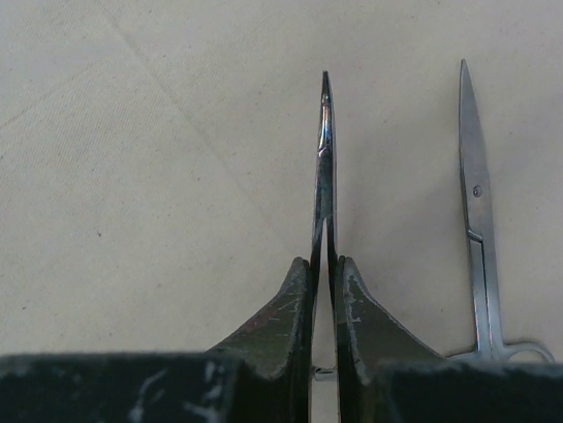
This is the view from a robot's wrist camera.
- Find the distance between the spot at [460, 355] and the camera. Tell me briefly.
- About 16.1 cm.
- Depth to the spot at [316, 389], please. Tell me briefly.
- It's roughly 16.3 cm from the lens.
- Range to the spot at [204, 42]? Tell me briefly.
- It's about 16.2 cm away.
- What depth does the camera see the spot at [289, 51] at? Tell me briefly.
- It's 16.2 cm away.
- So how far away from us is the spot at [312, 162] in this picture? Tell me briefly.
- It's 16.2 cm away.
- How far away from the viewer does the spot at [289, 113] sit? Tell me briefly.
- 16.2 cm or so.
